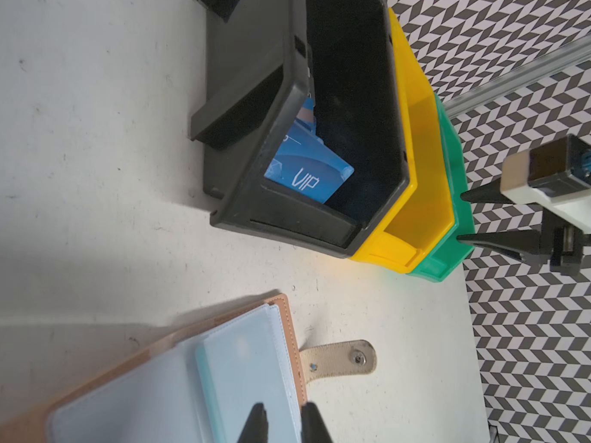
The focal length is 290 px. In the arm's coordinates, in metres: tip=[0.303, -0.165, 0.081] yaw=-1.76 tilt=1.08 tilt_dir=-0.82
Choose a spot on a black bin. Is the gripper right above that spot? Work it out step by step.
Black bin: at (286, 19)
Where the gripper would land: (178, 392)
Gap right in the image ≈ -0.013 m (as if seen from straight overhead; perspective puts the point's pixel right of the landing spot)
Gap up in the image ≈ 0.137 m
Image right, in the arm's axes = (cos(yaw), sin(yaw)) = (cos(-1.76), sin(-1.76)) = (-0.188, -0.982)
Image up, in the arm's axes = (-sin(yaw), cos(yaw)) = (0.982, -0.188)
Move = gap right × image right + gap up × image up = -0.013 × (-0.188, -0.982) + 0.137 × (0.982, -0.188) = (0.137, -0.013) m
New position = tip + move = (0.303, -0.165) + (0.137, -0.013) = (0.440, -0.178) m
Length of the move = √(0.137² + (-0.013)²) = 0.138 m
Lined up (within 0.02 m)? 0.138 ≥ 0.02, so no
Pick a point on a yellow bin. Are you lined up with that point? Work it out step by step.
Yellow bin: at (418, 220)
Where the gripper would land: (178, 392)
Gap right in the image ≈ 0.230 m
Gap up in the image ≈ 0.138 m
Image right, in the arm's axes = (cos(yaw), sin(yaw)) = (cos(-1.76), sin(-1.76)) = (-0.188, -0.982)
Image up, in the arm's axes = (-sin(yaw), cos(yaw)) = (0.982, -0.188)
Move = gap right × image right + gap up × image up = 0.230 × (-0.188, -0.982) + 0.138 × (0.982, -0.188) = (0.092, -0.252) m
New position = tip + move = (0.303, -0.165) + (0.092, -0.252) = (0.395, -0.417) m
Length of the move = √(0.092² + (-0.252)²) = 0.268 m
Lined up (within 0.02 m)? 0.268 ≥ 0.02, so no
